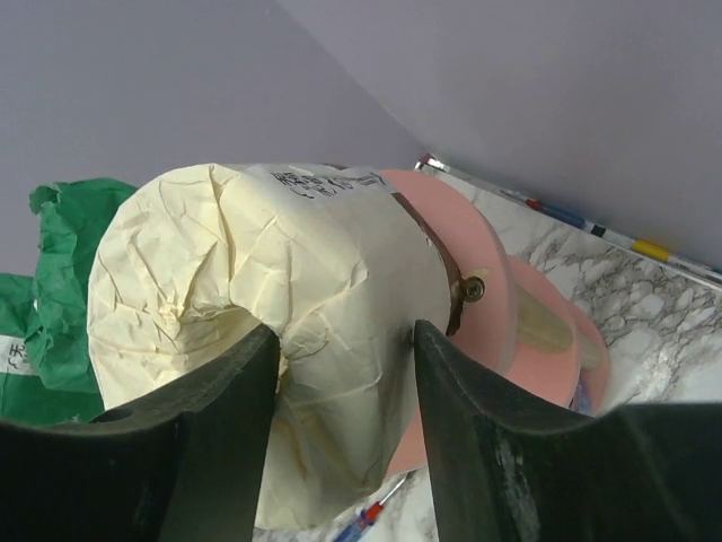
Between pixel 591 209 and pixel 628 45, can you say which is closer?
pixel 628 45

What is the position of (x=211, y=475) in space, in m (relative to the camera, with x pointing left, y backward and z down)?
(0.028, -0.082, 0.038)

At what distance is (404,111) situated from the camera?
0.586 metres

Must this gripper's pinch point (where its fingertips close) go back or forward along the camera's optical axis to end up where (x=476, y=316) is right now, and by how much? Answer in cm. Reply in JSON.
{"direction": "forward", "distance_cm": 6.5}

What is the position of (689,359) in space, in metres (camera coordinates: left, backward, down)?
(-0.336, -0.451, 0.089)

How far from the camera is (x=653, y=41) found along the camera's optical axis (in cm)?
24.4

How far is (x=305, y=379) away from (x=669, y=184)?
0.387 m

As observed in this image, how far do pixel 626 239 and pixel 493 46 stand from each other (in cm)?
31.7

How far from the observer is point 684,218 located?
41.4 centimetres

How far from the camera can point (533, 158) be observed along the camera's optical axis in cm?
49.2

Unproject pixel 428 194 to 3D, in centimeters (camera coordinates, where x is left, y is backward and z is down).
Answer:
(-3.6, -24.9, -4.4)

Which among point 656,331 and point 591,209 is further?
point 591,209

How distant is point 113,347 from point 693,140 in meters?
0.367

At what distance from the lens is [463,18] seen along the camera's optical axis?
0.324 meters

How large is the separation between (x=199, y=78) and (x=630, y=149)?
1.352ft

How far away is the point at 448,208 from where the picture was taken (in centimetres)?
23.9

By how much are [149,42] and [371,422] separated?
0.437 meters

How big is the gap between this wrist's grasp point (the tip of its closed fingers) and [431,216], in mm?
116

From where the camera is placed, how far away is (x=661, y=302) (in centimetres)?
47.8

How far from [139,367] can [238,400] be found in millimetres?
55

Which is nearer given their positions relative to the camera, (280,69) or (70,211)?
(70,211)

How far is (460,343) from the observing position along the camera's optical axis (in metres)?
0.214

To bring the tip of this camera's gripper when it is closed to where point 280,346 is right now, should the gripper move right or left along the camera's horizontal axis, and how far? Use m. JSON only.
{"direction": "left", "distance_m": 0.020}

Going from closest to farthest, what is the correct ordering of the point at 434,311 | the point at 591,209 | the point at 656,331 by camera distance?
the point at 434,311, the point at 656,331, the point at 591,209

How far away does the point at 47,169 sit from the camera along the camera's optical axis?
0.413 m

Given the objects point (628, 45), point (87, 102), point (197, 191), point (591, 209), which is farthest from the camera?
point (591, 209)

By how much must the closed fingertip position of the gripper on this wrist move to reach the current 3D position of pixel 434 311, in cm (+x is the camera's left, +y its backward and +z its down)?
(-3.3, -2.1, -0.5)
